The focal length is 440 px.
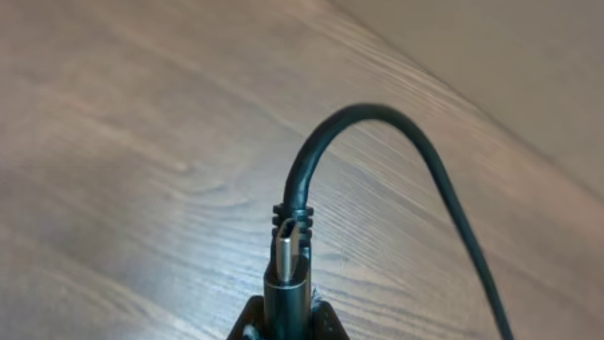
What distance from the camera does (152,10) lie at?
0.431m

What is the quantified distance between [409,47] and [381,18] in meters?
0.051

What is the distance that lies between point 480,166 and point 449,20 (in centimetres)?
18.5

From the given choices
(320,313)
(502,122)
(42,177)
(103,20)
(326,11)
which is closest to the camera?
(320,313)

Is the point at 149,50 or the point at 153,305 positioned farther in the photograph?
the point at 149,50

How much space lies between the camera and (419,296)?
471 mm

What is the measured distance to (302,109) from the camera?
0.468 meters

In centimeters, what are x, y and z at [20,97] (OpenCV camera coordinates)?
(-24.3, -6.3, 37.1)

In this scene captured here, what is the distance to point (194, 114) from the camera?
42.4 cm

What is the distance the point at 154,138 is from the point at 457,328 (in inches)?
14.87

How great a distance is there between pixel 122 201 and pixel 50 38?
163 millimetres

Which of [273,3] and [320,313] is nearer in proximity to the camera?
[320,313]

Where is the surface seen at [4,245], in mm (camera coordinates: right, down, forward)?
(-239, 61, 345)

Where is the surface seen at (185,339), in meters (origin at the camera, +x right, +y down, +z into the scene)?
(-0.102, 0.148, 0.378)

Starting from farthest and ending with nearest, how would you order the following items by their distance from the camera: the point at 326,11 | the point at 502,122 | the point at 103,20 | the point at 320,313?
the point at 502,122, the point at 326,11, the point at 103,20, the point at 320,313

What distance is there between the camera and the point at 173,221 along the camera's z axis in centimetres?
39.5

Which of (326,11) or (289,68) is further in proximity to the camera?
(326,11)

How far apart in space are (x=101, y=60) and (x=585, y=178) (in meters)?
0.612

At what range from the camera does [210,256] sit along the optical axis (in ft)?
1.315

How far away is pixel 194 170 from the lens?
1.353 feet

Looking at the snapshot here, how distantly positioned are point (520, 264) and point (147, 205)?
0.436 meters

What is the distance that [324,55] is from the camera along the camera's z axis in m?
0.492

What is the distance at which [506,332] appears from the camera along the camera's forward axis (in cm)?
50.2
